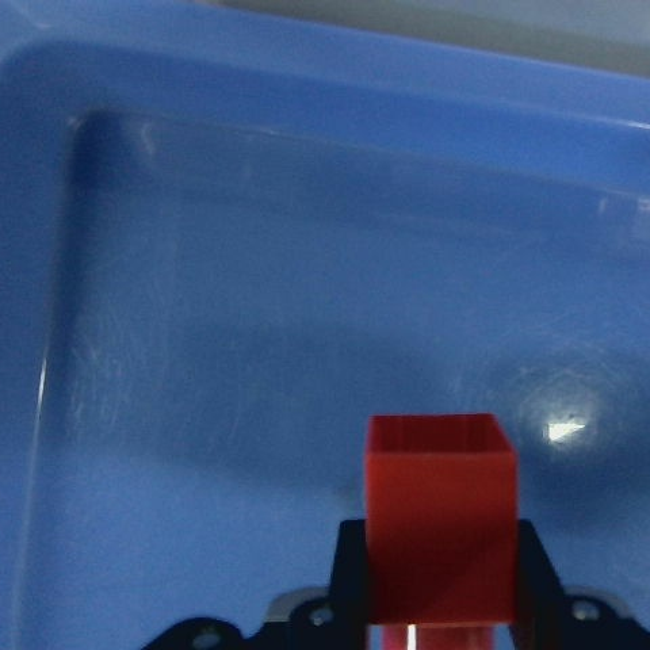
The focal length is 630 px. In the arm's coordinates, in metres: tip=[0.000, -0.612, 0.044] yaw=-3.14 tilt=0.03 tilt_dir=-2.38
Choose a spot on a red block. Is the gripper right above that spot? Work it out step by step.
Red block: at (442, 515)
Going straight down, the gripper lands at: (442, 552)
Error right in the image: about -0.001 m
Error up in the image: about 0.018 m
Image right, in the arm's axes = (cos(yaw), sin(yaw)) = (cos(-3.14), sin(-3.14)) = (-1.000, -0.002)
Image up, in the arm's axes = (-sin(yaw), cos(yaw)) = (0.002, -1.000)
Move = error right * image right + error up * image up = -0.001 * (-1.000, -0.002) + 0.018 * (0.002, -1.000) = (0.001, -0.018) m
Goal = tip + move = (0.000, -0.612) + (0.001, -0.018) = (0.001, -0.630) m
Distance to move = sqrt(0.001^2 + (-0.018)^2) = 0.018 m
Lined up (within 0.02 m)? 0.018 < 0.02, so yes
